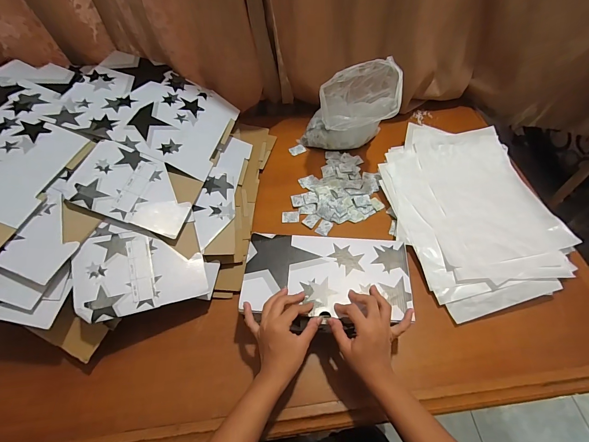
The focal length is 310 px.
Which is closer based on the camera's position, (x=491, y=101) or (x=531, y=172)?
(x=491, y=101)

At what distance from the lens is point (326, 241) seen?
562 millimetres

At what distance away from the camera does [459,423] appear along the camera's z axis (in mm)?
1124

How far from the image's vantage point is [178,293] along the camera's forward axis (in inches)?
21.09

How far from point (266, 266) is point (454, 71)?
0.741 metres

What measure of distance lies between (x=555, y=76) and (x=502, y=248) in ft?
1.816

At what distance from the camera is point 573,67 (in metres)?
0.789

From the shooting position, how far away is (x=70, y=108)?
24.10 inches

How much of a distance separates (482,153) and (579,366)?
18.76 inches

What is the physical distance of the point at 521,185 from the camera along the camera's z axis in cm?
71.6

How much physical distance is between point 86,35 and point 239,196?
52.8 cm

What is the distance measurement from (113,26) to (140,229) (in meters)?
0.495

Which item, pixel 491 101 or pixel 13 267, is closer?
pixel 13 267

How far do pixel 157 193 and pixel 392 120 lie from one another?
67.0cm

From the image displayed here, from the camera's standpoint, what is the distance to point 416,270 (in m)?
0.620

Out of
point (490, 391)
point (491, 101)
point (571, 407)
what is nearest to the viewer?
point (490, 391)

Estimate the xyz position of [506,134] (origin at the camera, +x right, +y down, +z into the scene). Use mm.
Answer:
(1271, -520, 1826)

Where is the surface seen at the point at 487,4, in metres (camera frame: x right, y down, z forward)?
(0.447, -0.501, 0.707)

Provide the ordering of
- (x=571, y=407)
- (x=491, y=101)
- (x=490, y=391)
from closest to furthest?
(x=490, y=391) → (x=491, y=101) → (x=571, y=407)

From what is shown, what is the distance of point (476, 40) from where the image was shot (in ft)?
2.529

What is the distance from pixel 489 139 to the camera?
0.772 meters

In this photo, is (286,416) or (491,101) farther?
(491,101)

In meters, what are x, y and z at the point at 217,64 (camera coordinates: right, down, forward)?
(-0.193, -0.389, 0.761)
